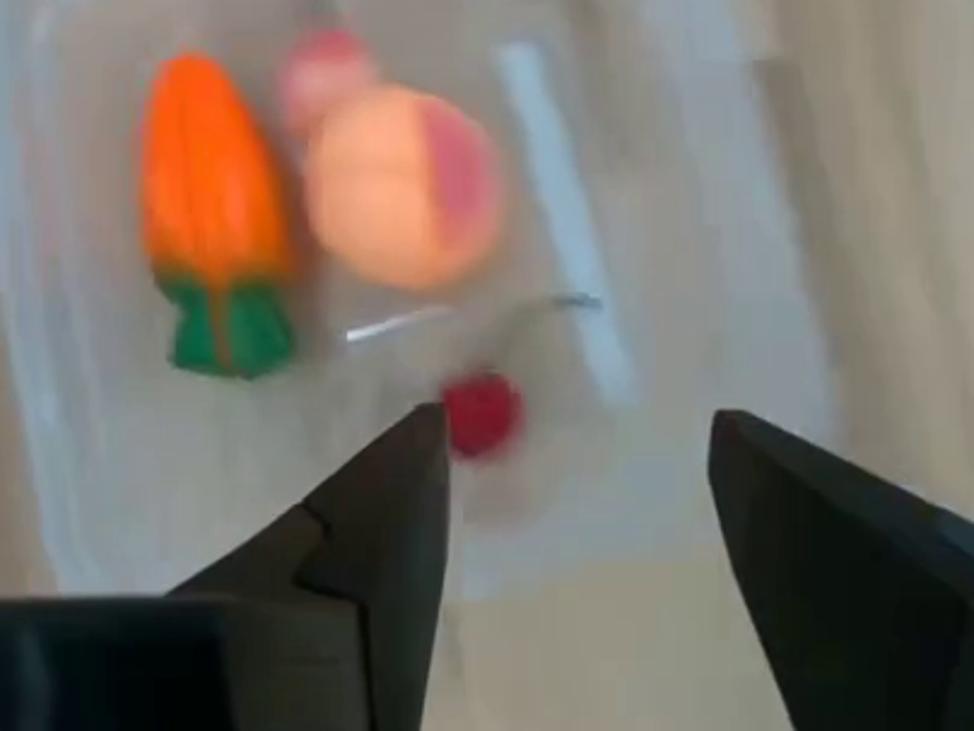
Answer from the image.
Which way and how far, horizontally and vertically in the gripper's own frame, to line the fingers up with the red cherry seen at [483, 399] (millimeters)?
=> In the gripper frame, pointing the fingers straight at the red cherry seen at [483, 399] calls for a shift of 14 mm to the left and 48 mm down.
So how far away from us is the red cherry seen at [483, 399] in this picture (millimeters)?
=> It's roughly 224 mm from the lens.
